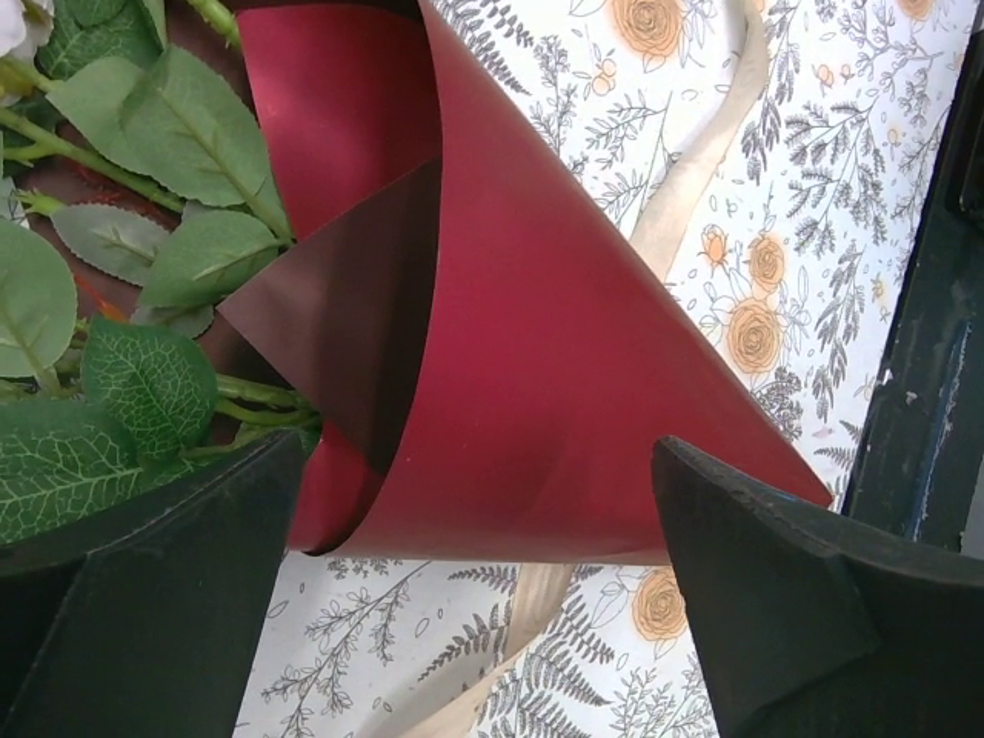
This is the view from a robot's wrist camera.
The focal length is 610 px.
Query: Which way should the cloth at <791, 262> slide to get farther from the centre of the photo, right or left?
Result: right
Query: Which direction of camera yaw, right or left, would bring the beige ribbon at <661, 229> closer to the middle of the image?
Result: right
